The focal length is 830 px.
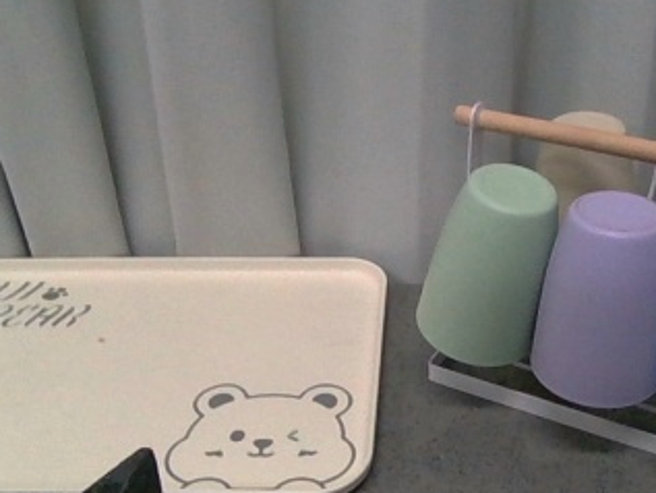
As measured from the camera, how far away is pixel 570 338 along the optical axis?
0.45 meters

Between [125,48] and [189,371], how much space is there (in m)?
0.25

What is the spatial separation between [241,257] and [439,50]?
0.25m

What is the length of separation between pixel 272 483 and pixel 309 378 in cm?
10.5

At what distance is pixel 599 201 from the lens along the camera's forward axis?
0.44m

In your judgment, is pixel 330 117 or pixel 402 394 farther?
pixel 330 117

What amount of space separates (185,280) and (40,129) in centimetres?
16.3

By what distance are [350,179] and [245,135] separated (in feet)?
0.30

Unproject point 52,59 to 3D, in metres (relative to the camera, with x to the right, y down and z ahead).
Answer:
(-0.197, -0.135, 0.625)

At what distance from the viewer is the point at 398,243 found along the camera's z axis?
27.12 inches

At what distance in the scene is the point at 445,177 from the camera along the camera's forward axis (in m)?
0.64

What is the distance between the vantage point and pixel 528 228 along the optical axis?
449 millimetres

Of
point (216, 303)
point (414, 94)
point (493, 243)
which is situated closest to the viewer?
point (493, 243)

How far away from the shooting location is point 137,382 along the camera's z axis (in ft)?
1.94

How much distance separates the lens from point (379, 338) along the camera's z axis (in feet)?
2.01

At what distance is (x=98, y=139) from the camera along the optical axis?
68.0cm

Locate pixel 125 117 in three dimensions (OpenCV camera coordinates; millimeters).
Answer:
(-158, -101, 675)

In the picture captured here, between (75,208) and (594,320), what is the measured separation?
0.45 metres

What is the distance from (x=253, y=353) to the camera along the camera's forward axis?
2.012 feet

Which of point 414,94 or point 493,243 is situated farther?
point 414,94

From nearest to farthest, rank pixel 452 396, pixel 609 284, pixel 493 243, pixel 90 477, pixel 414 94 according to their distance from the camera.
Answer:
pixel 609 284, pixel 493 243, pixel 90 477, pixel 452 396, pixel 414 94

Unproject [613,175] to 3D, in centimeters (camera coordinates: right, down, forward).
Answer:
(18.6, -4.7, 52.4)

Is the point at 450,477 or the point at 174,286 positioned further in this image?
the point at 174,286
